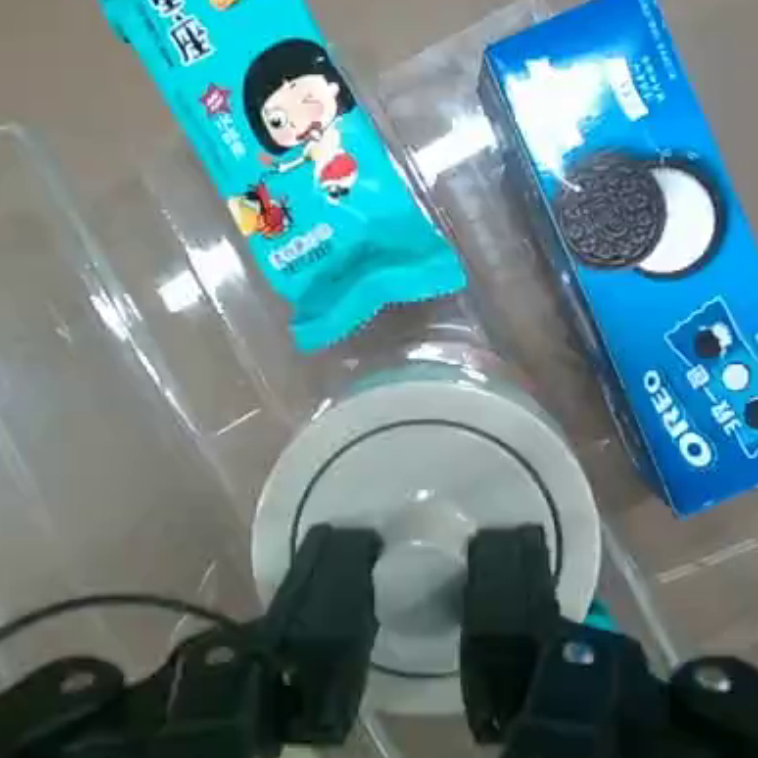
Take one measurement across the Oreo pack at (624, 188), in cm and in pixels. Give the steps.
True size ≈ 17.3 cm
Edges: (554, 17), (747, 489)
Size in the image = √((747 - 554)² + (489 - 17)²) = 510 px
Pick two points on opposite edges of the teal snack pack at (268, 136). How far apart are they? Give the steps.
True size ≈ 4.6 cm
Edges: (206, 170), (354, 92)
Size in the image = √((354 - 206)² + (170 - 92)²) = 167 px
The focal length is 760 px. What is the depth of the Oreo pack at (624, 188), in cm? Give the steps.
Distance from the camera = focal length · true size / size in the image = 760 · 17.3 / 510 = 25.8 cm
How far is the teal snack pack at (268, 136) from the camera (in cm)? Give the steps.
Distance from the camera = focal length · true size / size in the image = 760 · 4.6 / 167 = 20.9 cm
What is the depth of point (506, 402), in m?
0.163
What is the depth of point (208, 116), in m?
0.207
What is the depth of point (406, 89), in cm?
33.2
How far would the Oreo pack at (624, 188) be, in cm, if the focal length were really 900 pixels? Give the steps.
Distance from the camera = focal length · true size / size in the image = 900 · 17.3 / 510 = 30.5 cm
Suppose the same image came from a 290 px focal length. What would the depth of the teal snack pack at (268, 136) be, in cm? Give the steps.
Distance from the camera = focal length · true size / size in the image = 290 · 4.6 / 167 = 8.0 cm
